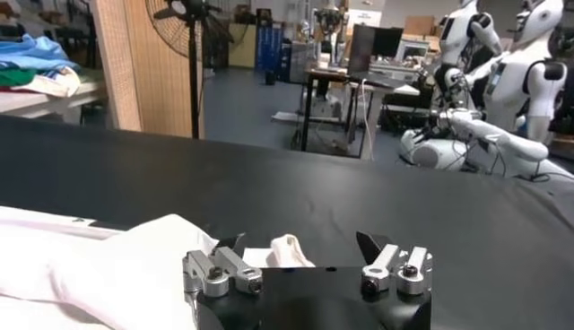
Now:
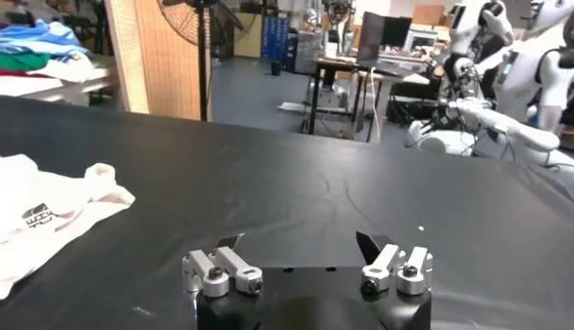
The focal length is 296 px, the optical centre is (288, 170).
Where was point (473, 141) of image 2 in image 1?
[466, 149]
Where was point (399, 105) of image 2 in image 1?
[392, 114]
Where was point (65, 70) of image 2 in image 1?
[51, 85]
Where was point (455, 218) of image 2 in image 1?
[440, 240]
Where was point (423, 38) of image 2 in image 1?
[415, 48]
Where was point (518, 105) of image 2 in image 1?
[508, 115]
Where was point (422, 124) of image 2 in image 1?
[415, 133]
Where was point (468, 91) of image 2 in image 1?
[458, 102]
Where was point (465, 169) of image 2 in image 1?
[453, 185]
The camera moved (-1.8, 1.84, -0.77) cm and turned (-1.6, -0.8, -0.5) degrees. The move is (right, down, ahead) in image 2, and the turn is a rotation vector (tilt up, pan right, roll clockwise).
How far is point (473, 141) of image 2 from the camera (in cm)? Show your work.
In image 1: (466, 149)
Lens distortion: small
Corrected for the turn = (466, 149) rotated by (1.6, 0.8, 0.5) degrees = (472, 142)
Disparity in x = 472 - 473 = -1 px, too small to triangulate
Estimated depth: about 251.2 cm
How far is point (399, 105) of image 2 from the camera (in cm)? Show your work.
In image 1: (392, 114)
Lens distortion: small
Corrected for the turn = (392, 114) rotated by (1.6, 0.8, 0.5) degrees = (398, 106)
Disparity in x = 398 - 399 = -1 px, too small to triangulate
Estimated depth: about 374.9 cm
